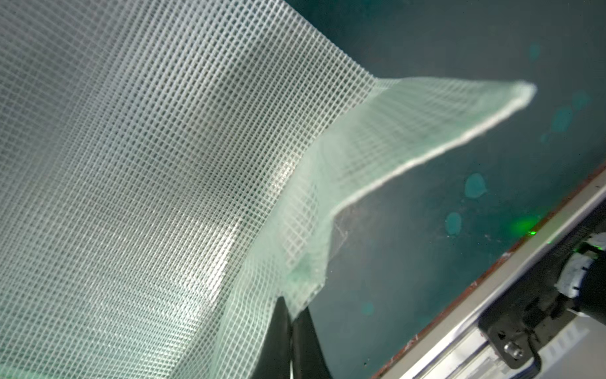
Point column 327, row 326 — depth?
16.1cm.
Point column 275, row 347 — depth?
6.8cm.
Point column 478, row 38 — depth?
13.1cm.
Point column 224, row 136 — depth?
11.4cm.
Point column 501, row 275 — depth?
18.6cm.
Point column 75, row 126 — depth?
9.8cm.
